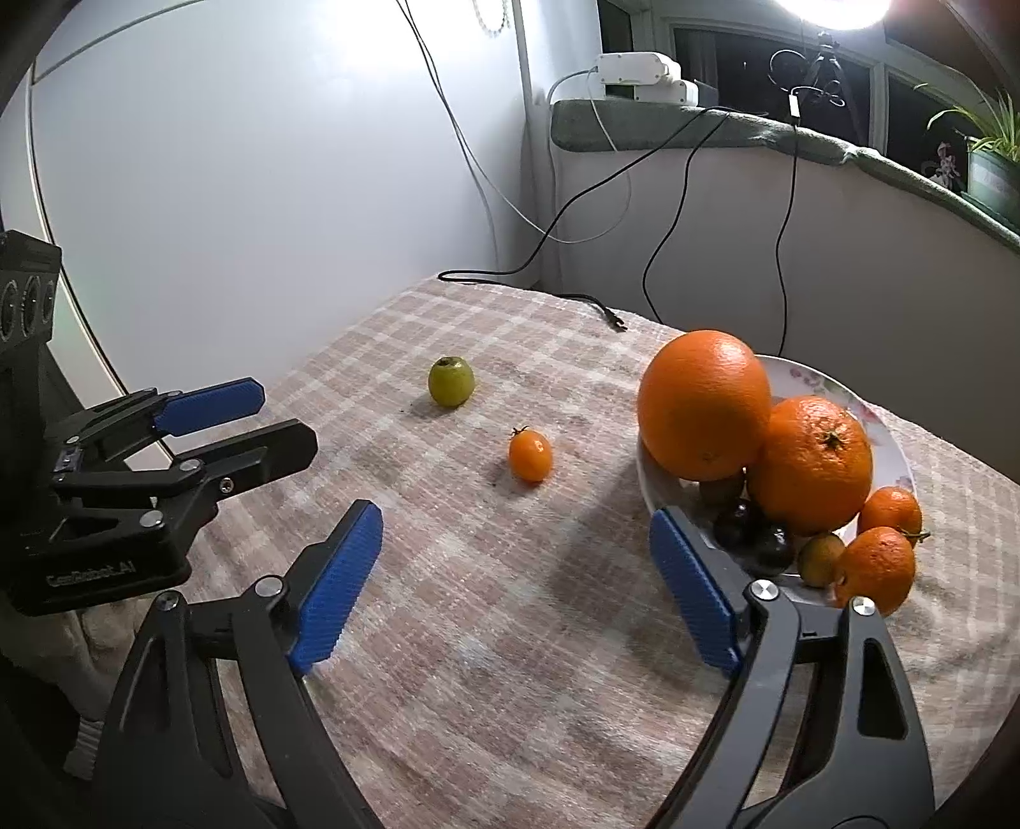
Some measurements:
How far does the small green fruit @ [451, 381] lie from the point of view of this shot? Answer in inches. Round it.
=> About 10 in from the camera.
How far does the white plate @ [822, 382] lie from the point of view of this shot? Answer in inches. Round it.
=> About 8 in from the camera.
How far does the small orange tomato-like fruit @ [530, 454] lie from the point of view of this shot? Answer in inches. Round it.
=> About 8 in from the camera.
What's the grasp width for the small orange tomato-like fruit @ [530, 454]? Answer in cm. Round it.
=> That'd be about 3 cm.
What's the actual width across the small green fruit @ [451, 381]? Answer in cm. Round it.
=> Close to 3 cm.
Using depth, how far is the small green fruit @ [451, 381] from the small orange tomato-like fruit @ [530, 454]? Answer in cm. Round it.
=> ~8 cm
